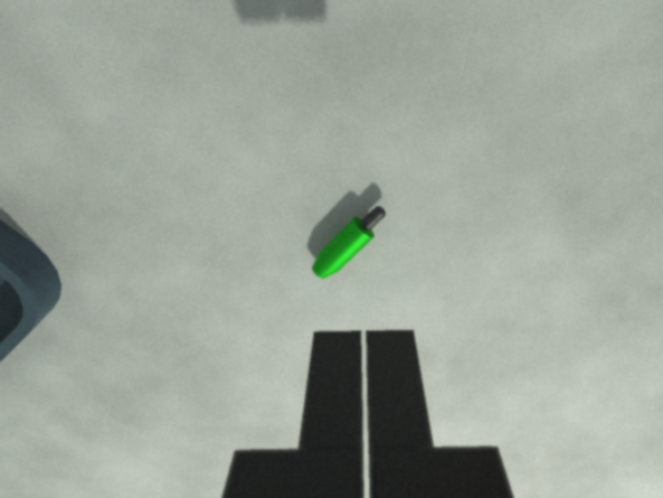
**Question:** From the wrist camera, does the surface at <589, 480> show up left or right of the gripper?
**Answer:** right

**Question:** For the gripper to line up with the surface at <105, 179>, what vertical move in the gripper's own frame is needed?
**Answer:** 1.0 inches up

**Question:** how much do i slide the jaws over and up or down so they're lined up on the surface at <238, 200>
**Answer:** 2.0 inches left; 0.6 inches up

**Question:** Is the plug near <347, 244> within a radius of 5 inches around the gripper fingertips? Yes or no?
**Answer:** yes

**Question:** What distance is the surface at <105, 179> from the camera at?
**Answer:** 7.3 inches

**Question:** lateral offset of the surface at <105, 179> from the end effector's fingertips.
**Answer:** 4.1 inches left

